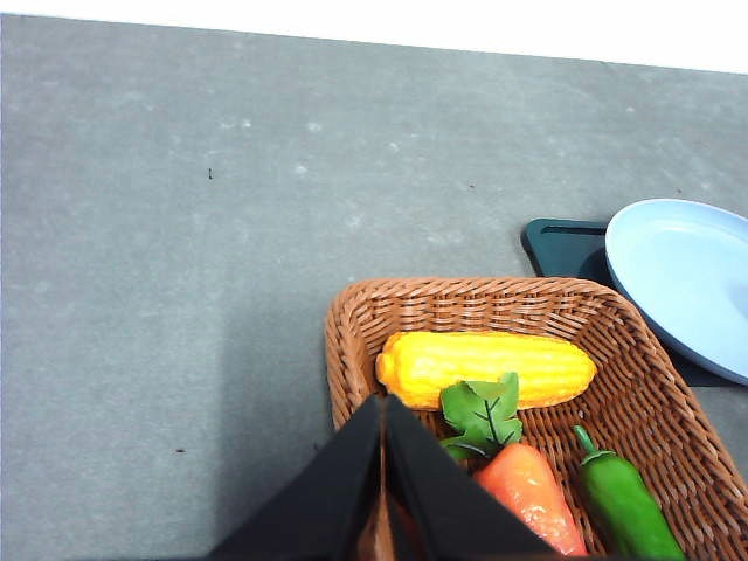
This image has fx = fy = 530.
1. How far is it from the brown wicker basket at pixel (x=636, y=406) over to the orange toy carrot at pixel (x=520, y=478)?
Looks like 100 mm.
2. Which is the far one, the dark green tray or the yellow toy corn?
The dark green tray is farther.
